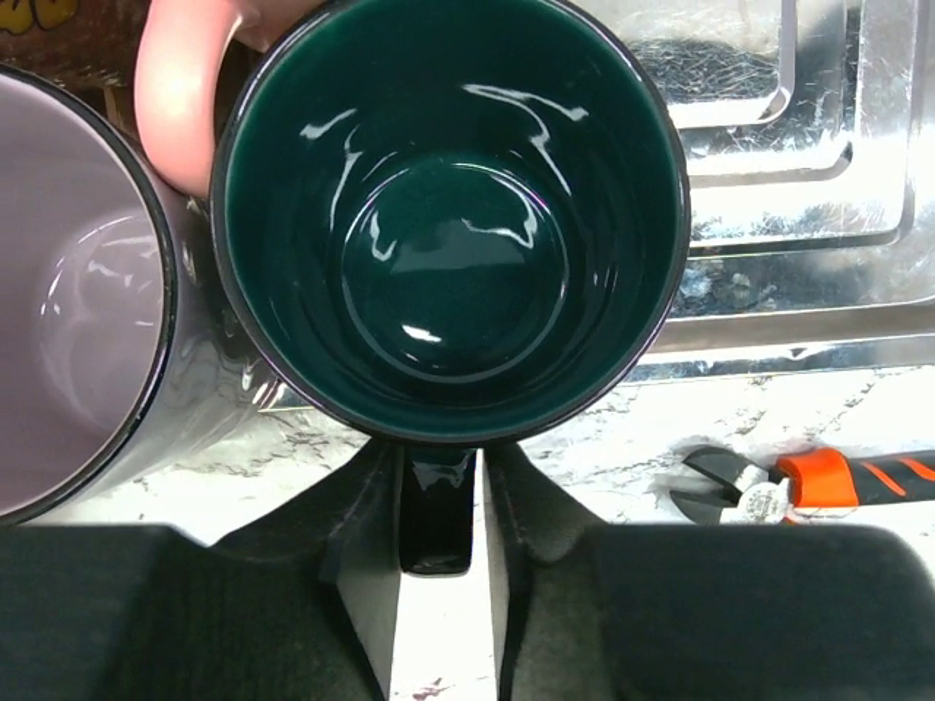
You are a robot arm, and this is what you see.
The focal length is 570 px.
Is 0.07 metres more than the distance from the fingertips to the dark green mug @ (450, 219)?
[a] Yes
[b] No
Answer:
a
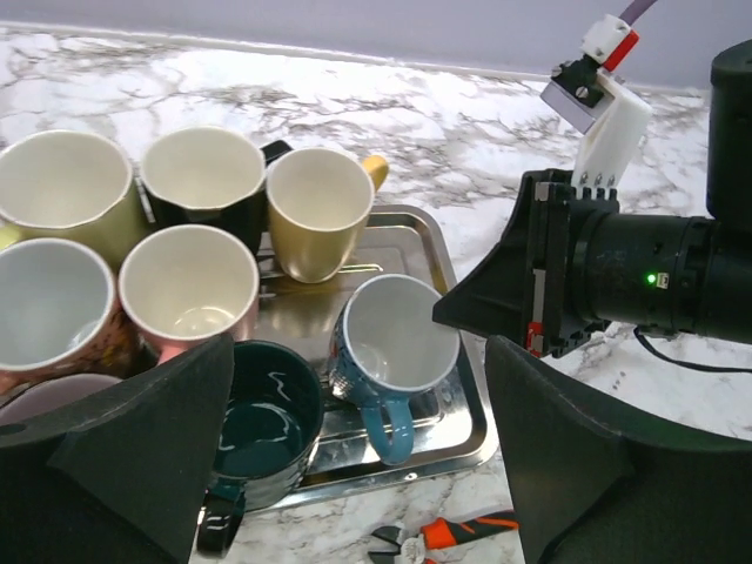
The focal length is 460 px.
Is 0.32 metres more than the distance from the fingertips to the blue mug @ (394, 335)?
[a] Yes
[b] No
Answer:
a
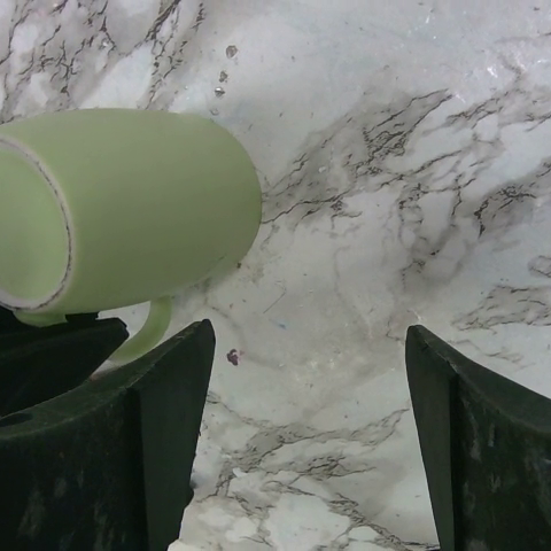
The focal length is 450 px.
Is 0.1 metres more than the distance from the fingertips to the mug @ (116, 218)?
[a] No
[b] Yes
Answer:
b
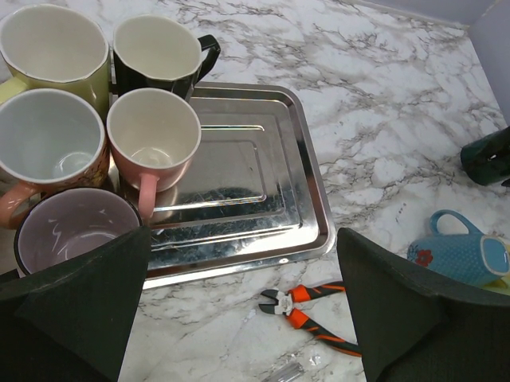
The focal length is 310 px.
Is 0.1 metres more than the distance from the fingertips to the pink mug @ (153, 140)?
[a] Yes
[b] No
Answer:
b
